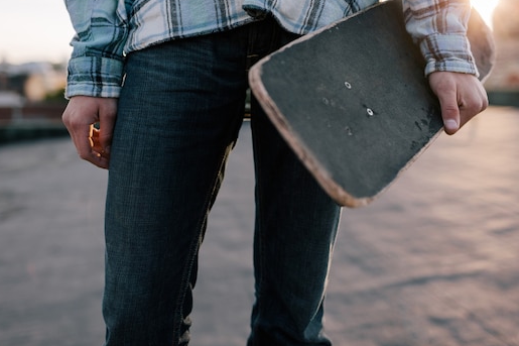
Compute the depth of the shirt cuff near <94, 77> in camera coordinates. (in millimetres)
1160mm
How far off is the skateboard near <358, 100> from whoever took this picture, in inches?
43.3in
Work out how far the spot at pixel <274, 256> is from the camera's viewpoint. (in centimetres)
129.0cm
